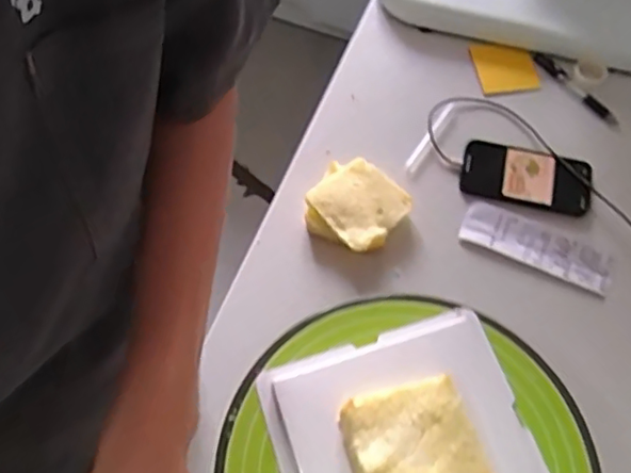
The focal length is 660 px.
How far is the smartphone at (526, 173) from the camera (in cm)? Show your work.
Edges: (461, 166), (590, 192)
Real size across the view ≈ 15.2 cm
Size in pixels = √((590 − 461)² + (192 − 166)²) = 132 px
Depth = focal length × real size / size in pixels = 660 × 15.2 / 132 = 76.0 cm
